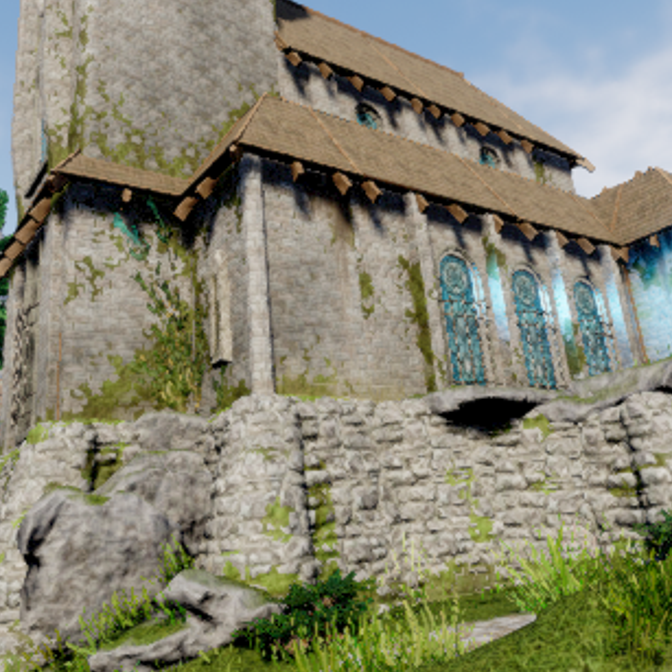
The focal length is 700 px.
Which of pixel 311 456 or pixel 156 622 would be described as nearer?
pixel 156 622

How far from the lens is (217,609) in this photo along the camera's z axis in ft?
37.3

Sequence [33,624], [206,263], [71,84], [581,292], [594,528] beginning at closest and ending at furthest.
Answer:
[33,624] → [594,528] → [206,263] → [71,84] → [581,292]

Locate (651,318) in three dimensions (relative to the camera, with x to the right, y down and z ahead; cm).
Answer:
(1094, -63, 2346)

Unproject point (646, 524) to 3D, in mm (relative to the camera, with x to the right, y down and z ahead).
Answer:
(6157, 3687, 13621)

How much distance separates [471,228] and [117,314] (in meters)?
10.2

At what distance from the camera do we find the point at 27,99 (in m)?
21.7

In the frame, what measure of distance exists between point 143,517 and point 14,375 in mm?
7766

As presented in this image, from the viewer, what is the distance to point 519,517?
598 inches

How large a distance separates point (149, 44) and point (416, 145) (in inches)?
334

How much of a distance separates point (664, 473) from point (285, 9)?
69.5 ft

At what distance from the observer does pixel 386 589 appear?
14.0 metres

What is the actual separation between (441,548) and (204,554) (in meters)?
4.80

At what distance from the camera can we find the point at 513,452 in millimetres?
15796

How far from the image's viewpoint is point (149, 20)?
19563mm

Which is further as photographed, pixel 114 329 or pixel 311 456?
pixel 114 329

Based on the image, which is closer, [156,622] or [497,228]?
[156,622]

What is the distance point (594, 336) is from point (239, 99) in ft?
44.4

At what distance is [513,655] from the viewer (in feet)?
15.8

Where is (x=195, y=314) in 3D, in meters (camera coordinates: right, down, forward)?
(-3.44, -0.59, 17.83)

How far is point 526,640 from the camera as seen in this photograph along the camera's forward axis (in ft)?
16.1

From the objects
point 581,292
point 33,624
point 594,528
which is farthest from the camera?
point 581,292

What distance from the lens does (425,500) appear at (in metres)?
15.3
